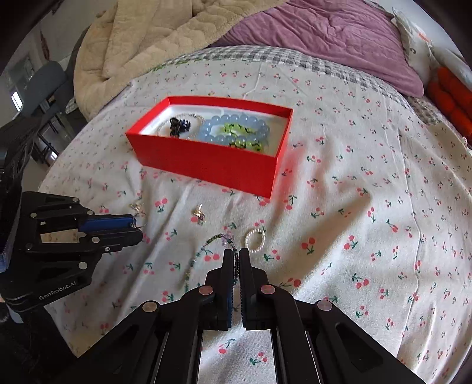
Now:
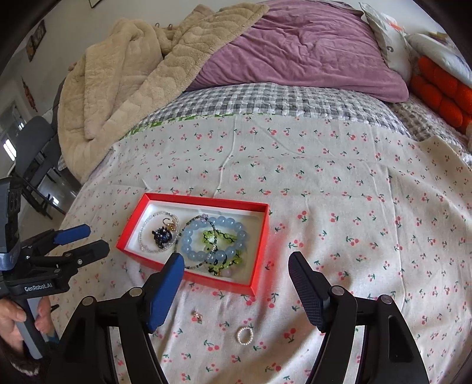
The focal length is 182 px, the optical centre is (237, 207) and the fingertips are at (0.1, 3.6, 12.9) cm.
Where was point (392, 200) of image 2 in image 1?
[402, 154]
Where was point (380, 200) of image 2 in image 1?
[391, 149]
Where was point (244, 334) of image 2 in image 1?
[253, 239]
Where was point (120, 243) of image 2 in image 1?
[131, 130]
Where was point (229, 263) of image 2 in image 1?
[250, 145]
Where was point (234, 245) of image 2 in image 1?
[257, 135]
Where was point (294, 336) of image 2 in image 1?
[314, 247]
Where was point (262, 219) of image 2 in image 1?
[286, 123]
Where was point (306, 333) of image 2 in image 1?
[329, 242]
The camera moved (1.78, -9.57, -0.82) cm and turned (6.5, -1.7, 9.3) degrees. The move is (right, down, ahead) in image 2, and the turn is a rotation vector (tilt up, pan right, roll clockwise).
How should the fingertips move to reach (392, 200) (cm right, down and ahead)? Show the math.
Same point in image 1: (402, 154)
Lens distortion: too large to triangulate
Depth ≈ 20.4 cm
Right of the camera ≈ 24.0 cm
Down from the camera ≈ -1.2 cm
Offset = (right, down, depth) − fingertips = (24.0, -1.2, 20.4) − (0.1, 3.6, 12.9) = (23.9, -4.8, 7.5) cm
Is that point where the fingertips would close? no
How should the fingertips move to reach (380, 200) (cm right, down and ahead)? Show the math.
Same point in image 1: (391, 149)
Lens distortion: too large to triangulate
Depth ≈ 21.0 cm
Right of the camera ≈ 21.5 cm
Down from the camera ≈ -1.2 cm
Offset = (right, down, depth) − fingertips = (21.5, -1.2, 21.0) − (0.1, 3.6, 12.9) = (21.4, -4.8, 8.1) cm
Is that point where the fingertips would close? no
